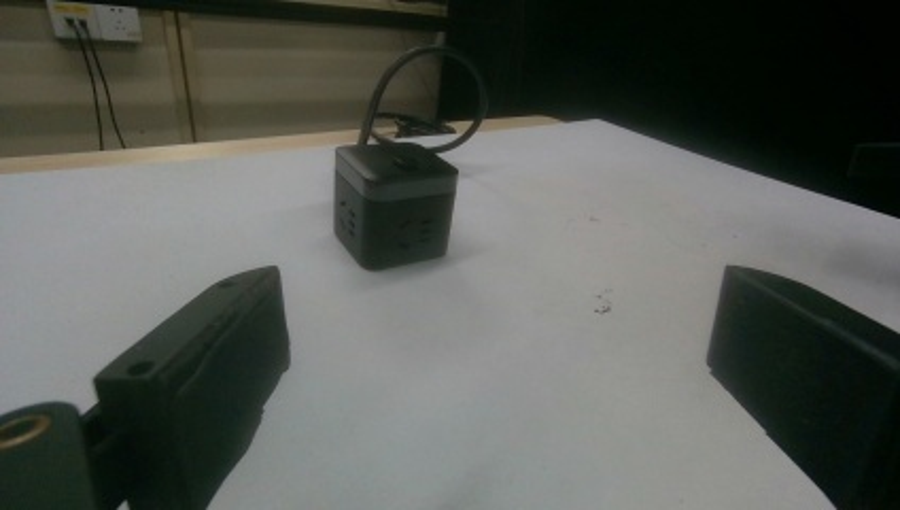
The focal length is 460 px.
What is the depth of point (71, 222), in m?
0.267
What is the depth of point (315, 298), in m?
0.242
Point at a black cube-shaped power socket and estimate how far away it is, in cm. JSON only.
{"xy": [395, 181], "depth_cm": 24.9}
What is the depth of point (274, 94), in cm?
148.7
